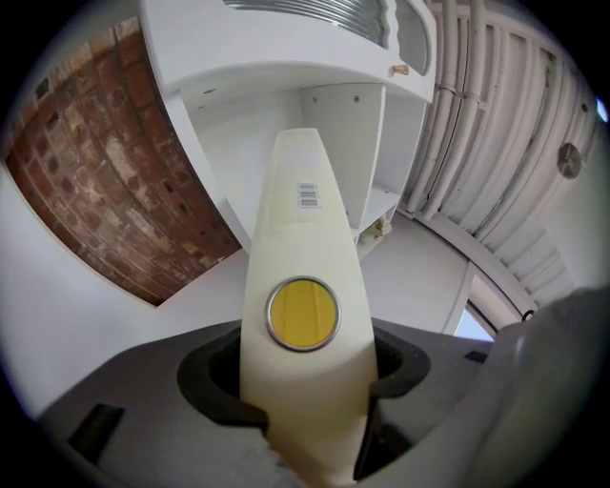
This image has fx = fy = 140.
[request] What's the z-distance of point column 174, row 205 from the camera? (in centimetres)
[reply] 34.6cm
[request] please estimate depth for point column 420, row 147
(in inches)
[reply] 32.1in
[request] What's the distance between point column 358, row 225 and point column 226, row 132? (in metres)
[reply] 0.469m
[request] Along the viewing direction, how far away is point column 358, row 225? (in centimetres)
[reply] 47.2cm
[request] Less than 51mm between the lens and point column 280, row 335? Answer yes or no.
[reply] No
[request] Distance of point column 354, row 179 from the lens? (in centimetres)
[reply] 37.9cm
